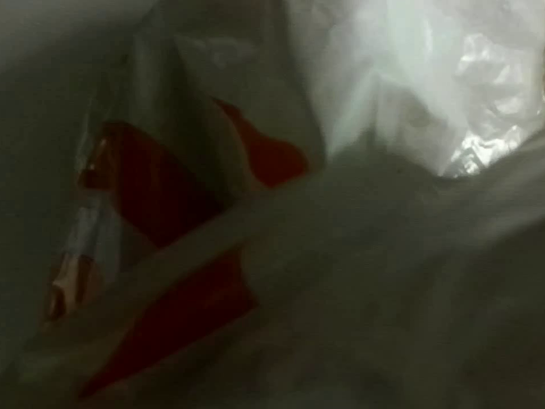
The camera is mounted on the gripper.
Question: What's the range from the camera to the surface at x=38, y=246?
A) 6.3 inches
B) 4.1 inches
C) 9.7 inches
D) 14.8 inches
Answer: C) 9.7 inches

Question: If you stretched a string from the surface at x=7, y=21 straight to the surface at x=38, y=246, how long would it be?
A) 9.3 inches
B) 5.3 inches
Answer: B) 5.3 inches

Question: What's the distance to the surface at x=28, y=131 from the camera position?
A) 5.0 inches
B) 2.5 inches
C) 10.0 inches
Answer: C) 10.0 inches

Question: distance from camera to the surface at x=26, y=190?
A) 6.3 inches
B) 9.8 inches
Answer: B) 9.8 inches

Question: How far is the surface at x=7, y=21 from where the picture was taken?
A) 10.3 inches
B) 19.0 inches
Answer: A) 10.3 inches

Question: Along the viewing direction, how far away is the surface at x=47, y=242?
A) 9.6 inches
B) 6.7 inches
Answer: A) 9.6 inches

